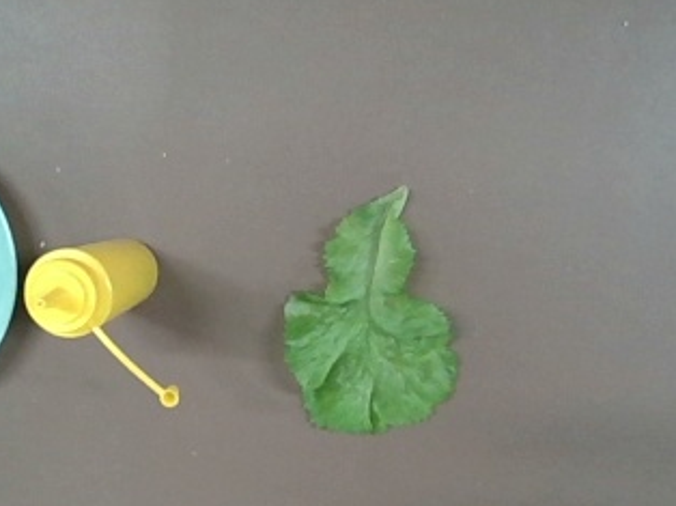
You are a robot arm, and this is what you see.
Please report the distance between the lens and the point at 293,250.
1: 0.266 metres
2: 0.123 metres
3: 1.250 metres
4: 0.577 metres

4: 0.577 metres

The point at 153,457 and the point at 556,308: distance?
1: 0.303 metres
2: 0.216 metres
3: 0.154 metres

1: 0.303 metres

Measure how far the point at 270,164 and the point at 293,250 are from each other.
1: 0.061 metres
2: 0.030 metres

1: 0.061 metres

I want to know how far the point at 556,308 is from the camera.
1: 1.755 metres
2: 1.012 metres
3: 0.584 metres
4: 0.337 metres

3: 0.584 metres

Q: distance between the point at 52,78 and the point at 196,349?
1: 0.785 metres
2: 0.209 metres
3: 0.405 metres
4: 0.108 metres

2: 0.209 metres

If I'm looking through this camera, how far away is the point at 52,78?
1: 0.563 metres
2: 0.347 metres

1: 0.563 metres

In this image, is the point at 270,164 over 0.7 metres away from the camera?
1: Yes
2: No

2: No

